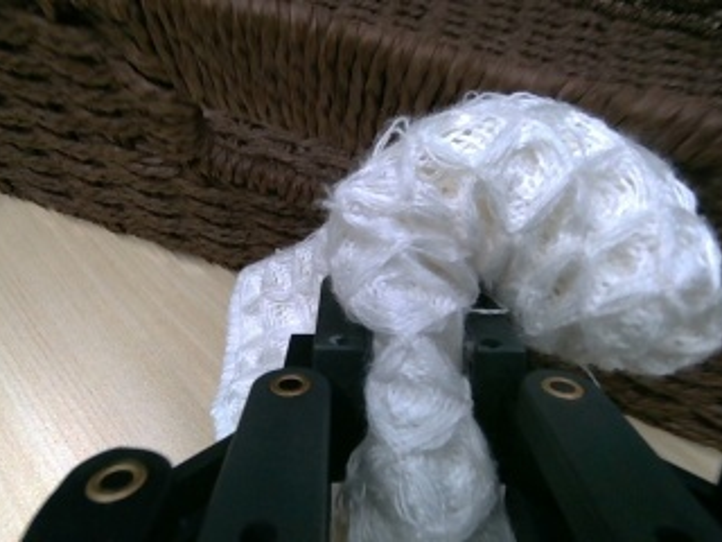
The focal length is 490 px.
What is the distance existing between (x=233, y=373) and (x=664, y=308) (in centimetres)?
8.4

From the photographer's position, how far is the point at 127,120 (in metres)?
0.14

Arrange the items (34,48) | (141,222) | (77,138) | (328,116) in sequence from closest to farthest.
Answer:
(328,116) < (34,48) < (77,138) < (141,222)

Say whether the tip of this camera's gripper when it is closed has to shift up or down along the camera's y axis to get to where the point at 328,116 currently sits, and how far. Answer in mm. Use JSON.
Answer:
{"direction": "up", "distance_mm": 41}

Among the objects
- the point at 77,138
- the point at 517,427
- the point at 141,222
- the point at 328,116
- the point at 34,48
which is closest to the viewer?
the point at 517,427

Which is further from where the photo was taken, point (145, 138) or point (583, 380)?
point (145, 138)

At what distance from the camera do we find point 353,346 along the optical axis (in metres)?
0.08

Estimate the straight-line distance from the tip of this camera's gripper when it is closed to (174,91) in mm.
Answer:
71

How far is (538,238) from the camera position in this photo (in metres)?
0.08

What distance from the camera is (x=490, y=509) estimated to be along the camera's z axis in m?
0.07

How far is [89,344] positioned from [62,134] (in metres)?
0.07

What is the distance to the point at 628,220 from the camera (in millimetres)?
74

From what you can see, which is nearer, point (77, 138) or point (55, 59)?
point (55, 59)

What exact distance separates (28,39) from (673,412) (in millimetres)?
216

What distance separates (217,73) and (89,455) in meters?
0.13

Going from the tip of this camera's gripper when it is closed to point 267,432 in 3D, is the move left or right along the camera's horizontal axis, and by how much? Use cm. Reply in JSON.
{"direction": "left", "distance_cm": 1.8}

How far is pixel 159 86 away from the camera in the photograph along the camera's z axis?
0.11 meters

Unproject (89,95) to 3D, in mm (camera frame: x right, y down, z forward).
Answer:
(-73, -47, 129)

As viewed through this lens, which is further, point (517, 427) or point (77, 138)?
point (77, 138)

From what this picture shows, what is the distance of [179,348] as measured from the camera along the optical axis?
0.18 meters

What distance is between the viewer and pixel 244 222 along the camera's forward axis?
0.533ft

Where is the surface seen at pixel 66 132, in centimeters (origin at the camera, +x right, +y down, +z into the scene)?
(-9.3, -4.4, 15.1)

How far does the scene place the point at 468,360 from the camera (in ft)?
0.26

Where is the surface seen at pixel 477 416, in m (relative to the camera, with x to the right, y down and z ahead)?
(0.019, 0.023, 0.079)

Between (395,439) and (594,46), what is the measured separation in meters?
0.29

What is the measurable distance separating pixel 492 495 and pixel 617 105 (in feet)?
0.21

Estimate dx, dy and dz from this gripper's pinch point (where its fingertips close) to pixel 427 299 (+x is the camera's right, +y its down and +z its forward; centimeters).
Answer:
(0.5, -0.4, -3.3)
